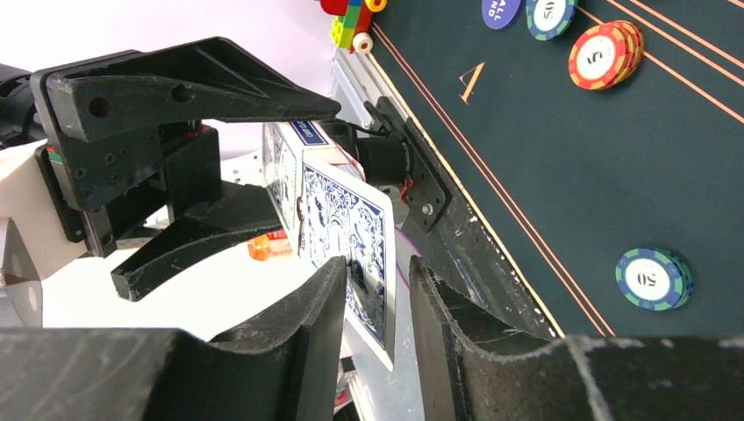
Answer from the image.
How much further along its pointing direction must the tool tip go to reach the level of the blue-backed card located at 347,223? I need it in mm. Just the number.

13

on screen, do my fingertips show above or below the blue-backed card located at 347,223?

below

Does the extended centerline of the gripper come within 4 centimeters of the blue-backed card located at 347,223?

yes

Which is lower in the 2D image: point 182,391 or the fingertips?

point 182,391

